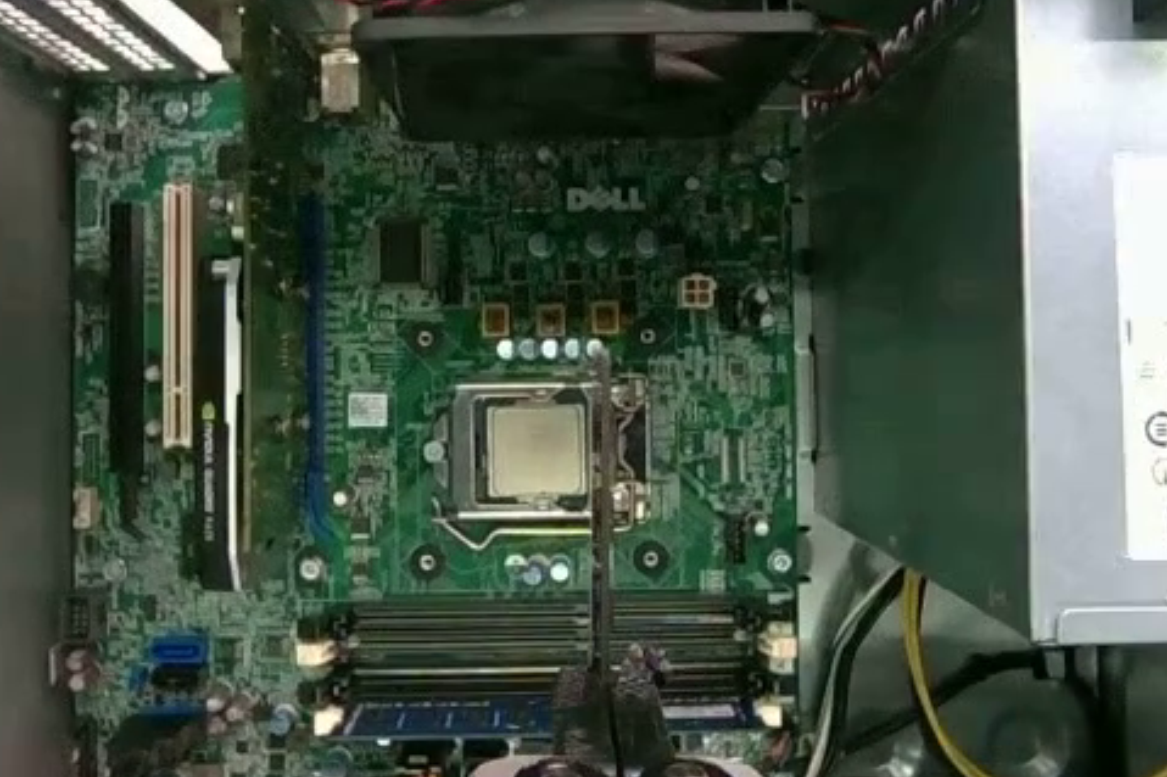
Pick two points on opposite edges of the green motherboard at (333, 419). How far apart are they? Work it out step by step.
Actual size ≈ 24.4 cm
Opposite edges: (74, 413), (793, 430)
Size in the image = √((793 - 74)² + (430 - 413)²) = 719 px
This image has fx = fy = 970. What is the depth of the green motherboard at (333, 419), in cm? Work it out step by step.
Distance from the camera = focal length · actual size / size in the image = 970 · 24.4 / 719 = 32.9 cm
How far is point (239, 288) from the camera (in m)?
0.259
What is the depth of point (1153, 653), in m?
0.306
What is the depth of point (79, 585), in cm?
32.2
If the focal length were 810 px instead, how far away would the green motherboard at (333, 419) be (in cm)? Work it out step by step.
Distance from the camera = focal length · actual size / size in the image = 810 · 24.4 / 719 = 27.5 cm
